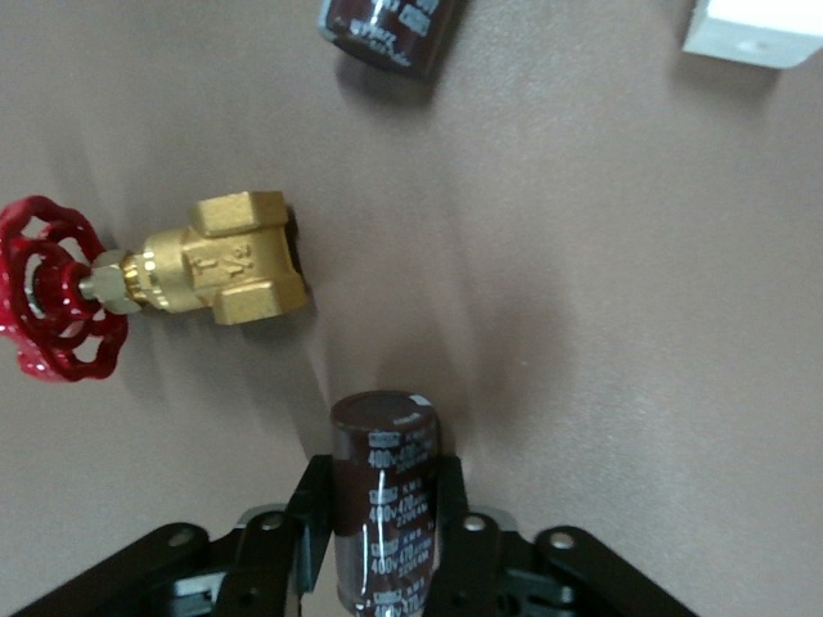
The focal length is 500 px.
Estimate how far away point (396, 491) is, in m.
0.135
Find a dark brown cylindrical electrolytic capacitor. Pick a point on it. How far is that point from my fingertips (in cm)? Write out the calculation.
Where the fingertips would meet: pixel (384, 502), depth: about 16.4 cm
Dark brown cylindrical electrolytic capacitor: pixel (395, 35), depth: about 11.3 cm
Forward = object depth - fingertip depth = 11.3 - 16.4 = -5.1 cm
Right of the fingertips: about 0.6 cm
Down from the fingertips: about -12.6 cm
Straight-line distance = sqrt(forward^2 + right^2 + down^2) = sqrt((-5.1)^2 + 0.6^2 + (-12.6)^2) = 13.6 cm
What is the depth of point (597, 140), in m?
0.134
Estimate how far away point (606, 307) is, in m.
0.143
